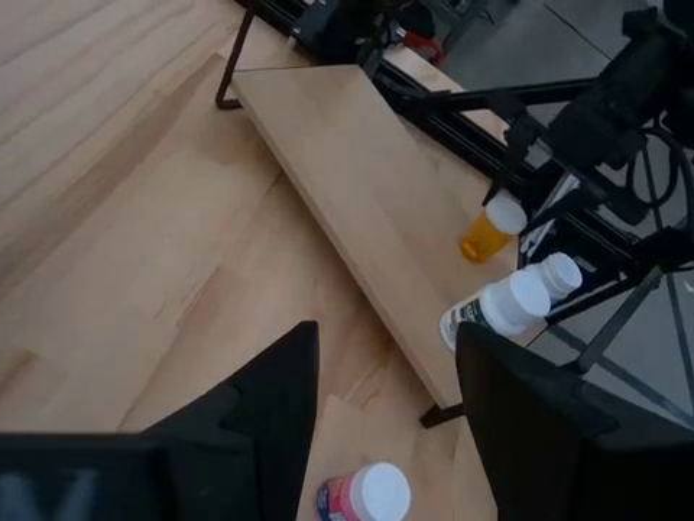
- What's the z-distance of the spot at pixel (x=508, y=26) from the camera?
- 3454mm
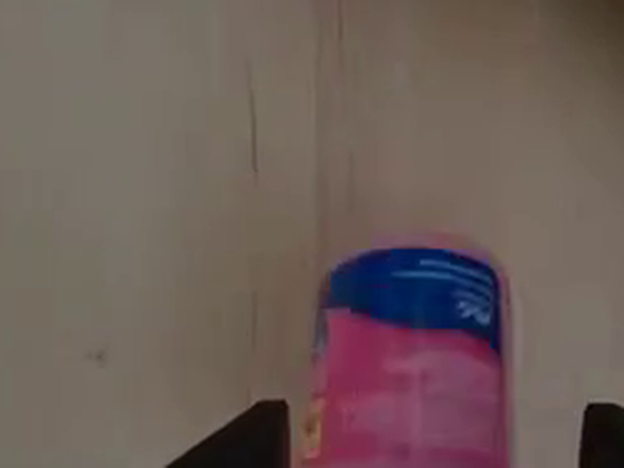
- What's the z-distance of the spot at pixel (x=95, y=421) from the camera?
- 184mm
